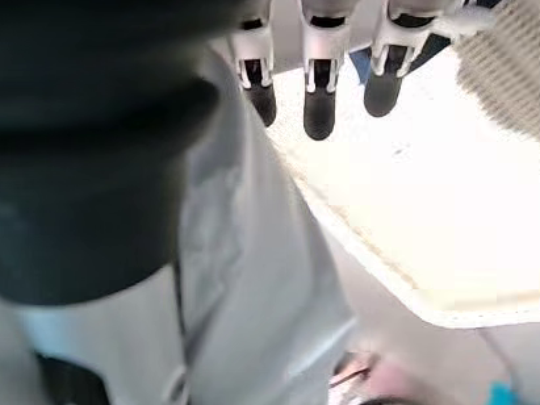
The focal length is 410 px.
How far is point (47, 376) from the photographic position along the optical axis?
81 millimetres

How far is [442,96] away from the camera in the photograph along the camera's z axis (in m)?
0.372

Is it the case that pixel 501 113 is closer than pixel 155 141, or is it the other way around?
pixel 155 141

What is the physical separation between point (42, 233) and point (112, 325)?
24 mm

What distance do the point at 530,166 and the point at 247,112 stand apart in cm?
35.1

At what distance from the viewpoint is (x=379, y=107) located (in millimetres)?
171

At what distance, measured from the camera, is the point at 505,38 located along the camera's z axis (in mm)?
324

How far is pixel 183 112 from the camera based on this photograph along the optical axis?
61 millimetres

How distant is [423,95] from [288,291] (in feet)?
1.034

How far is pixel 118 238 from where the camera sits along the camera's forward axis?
0.066 meters

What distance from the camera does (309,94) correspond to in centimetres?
16.9

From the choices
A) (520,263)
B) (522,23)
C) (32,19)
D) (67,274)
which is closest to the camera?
(32,19)

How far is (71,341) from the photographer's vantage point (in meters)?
0.075

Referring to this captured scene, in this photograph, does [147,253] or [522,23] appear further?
[522,23]

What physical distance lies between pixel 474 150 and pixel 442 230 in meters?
0.100

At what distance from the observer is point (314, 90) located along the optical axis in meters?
0.164

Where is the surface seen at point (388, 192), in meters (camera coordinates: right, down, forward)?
(0.128, -0.010, 0.449)

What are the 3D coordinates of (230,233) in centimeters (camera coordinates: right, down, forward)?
(-1.0, 0.8, 10.5)

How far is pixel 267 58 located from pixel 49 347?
0.112 m

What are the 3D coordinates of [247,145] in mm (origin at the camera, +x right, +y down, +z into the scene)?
(-6, -15, 108)

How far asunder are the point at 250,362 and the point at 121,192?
0.070 meters

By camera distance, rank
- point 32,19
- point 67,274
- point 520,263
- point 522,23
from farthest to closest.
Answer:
point 520,263 > point 522,23 > point 67,274 > point 32,19

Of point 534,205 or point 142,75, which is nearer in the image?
point 142,75
